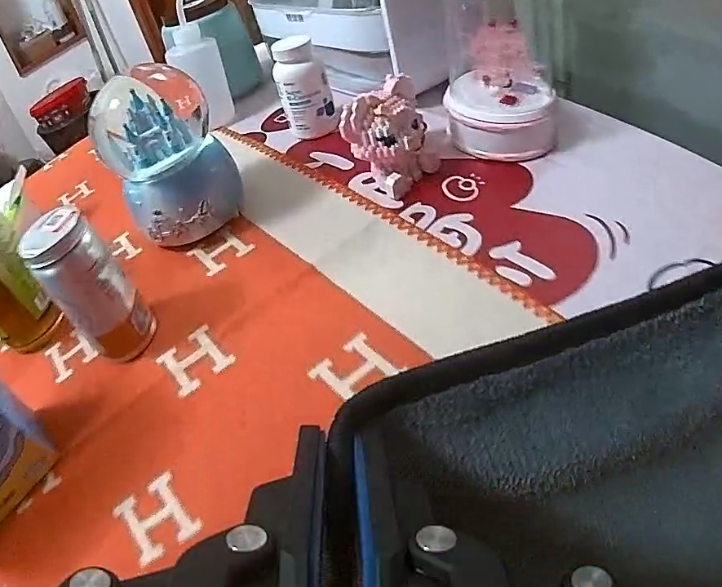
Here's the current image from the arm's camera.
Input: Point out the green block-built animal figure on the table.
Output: The block-built animal figure is pink, not green.
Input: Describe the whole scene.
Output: A table is covered with an orange cloth patterned with pale letter H's, next to a white surface with a red and white design. Various items stand on it, including a globe with a castle inside, a silver can, a white bottle and a pink animal figure. A dark grey fabric with a black edge is in the foreground by the gripper.
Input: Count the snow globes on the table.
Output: There is one snow globe.
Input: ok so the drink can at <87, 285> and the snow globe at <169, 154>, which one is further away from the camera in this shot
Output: snow globe
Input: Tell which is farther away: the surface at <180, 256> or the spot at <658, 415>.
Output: surface at <180, 256>
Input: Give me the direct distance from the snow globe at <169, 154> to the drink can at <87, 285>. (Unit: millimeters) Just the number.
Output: 139
